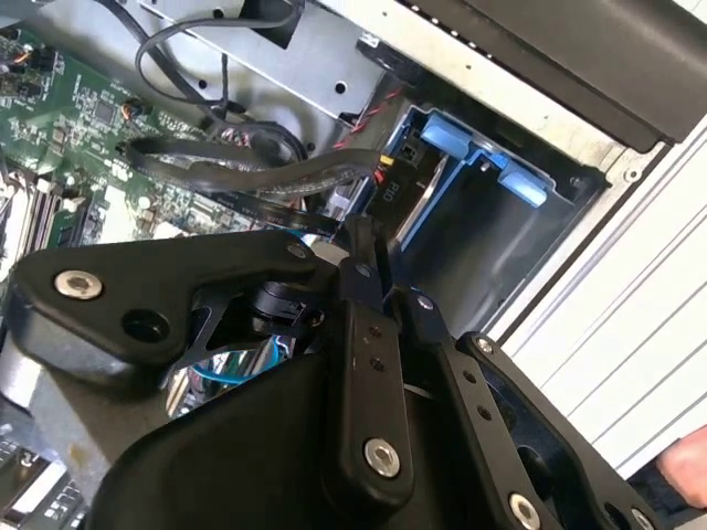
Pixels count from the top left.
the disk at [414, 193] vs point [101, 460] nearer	point [101, 460]
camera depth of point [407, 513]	6.7 centimetres
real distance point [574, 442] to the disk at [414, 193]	9.8 centimetres
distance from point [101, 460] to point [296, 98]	26.4 centimetres
